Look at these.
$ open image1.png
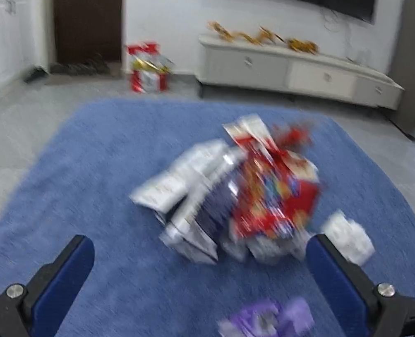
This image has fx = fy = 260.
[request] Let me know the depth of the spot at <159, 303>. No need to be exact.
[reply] approx. 0.2 m
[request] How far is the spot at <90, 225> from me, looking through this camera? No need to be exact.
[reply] approx. 0.3 m
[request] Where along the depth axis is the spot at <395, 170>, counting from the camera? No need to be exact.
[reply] approx. 1.3 m
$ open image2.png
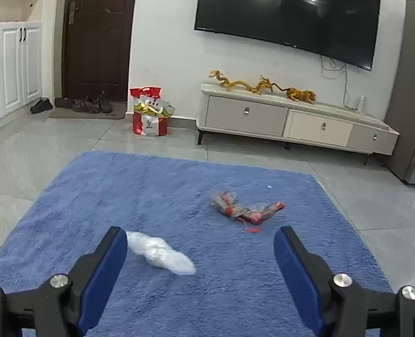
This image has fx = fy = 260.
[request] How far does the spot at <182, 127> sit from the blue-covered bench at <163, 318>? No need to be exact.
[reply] approx. 1.9 m
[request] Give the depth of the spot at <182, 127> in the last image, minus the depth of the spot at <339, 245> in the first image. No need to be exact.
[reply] 1.8 m
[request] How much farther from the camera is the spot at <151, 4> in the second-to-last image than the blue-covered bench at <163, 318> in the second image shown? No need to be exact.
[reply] 1.3 m
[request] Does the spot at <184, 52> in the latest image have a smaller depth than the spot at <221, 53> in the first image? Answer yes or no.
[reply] no
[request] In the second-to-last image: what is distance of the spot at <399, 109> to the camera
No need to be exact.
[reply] approx. 1.8 m
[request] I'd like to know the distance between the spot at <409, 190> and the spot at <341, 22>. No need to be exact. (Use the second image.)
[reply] approx. 1.5 m
